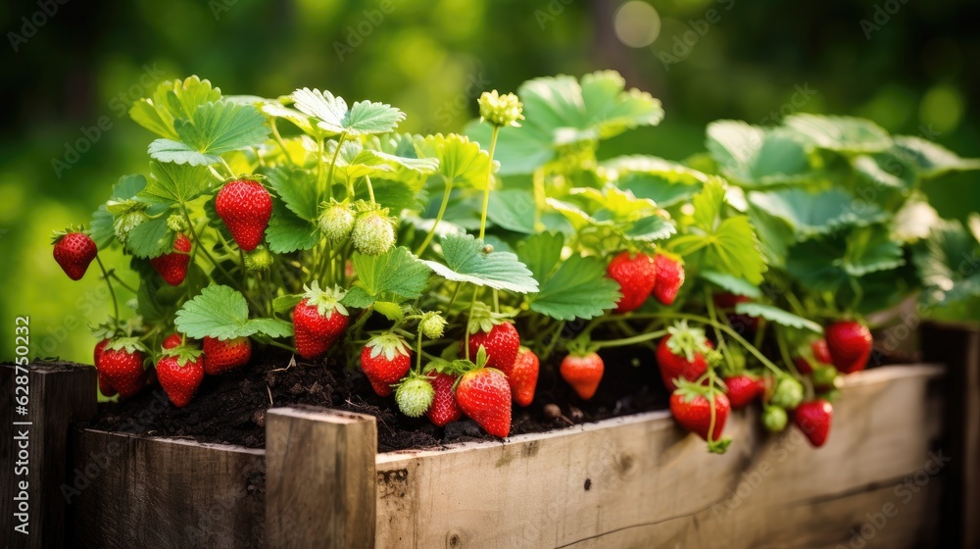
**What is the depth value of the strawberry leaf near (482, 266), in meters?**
0.657 m

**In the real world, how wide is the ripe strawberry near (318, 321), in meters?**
0.038 m

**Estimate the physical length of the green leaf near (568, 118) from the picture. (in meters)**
0.135 m

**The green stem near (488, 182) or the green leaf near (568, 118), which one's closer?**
the green stem

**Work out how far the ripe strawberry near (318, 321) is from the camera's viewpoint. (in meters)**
0.637 m

